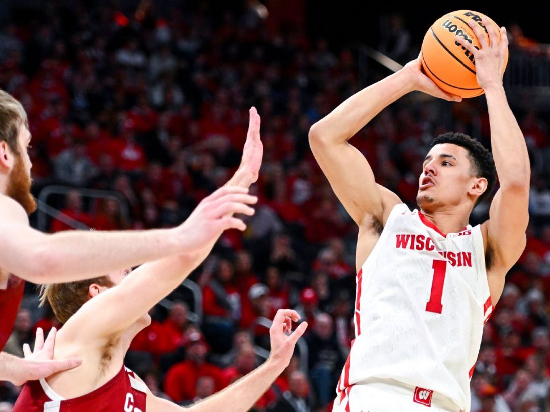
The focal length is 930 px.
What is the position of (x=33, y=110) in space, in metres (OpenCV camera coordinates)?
(-3.86, -1.53, 14.76)

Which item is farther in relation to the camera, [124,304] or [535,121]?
[535,121]

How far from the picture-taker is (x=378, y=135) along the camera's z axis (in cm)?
1900

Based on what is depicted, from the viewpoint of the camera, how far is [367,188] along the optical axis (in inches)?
180

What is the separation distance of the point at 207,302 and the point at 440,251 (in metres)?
8.09

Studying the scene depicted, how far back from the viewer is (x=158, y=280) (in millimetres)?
3735

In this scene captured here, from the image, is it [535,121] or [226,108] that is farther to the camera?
[535,121]

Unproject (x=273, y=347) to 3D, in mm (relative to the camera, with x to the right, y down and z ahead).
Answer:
(-7, 707, 4654)

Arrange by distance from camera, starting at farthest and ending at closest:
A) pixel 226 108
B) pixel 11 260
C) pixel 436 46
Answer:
pixel 226 108 > pixel 436 46 > pixel 11 260

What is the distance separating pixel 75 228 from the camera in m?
12.4

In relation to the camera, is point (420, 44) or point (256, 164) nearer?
point (256, 164)

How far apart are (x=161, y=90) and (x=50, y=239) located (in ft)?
48.0

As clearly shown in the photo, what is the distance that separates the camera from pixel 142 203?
13.4m

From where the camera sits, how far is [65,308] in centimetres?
439

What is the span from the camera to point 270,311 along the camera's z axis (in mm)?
12323

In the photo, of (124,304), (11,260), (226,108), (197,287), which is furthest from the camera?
(226,108)

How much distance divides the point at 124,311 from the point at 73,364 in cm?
33

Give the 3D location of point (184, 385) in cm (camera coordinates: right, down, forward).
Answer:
(-101, 201, 1043)

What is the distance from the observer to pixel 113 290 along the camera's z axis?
3863 mm

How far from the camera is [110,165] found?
13995 millimetres

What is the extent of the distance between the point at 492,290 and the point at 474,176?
608 millimetres

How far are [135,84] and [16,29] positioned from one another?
246cm

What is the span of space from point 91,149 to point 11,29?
152 inches
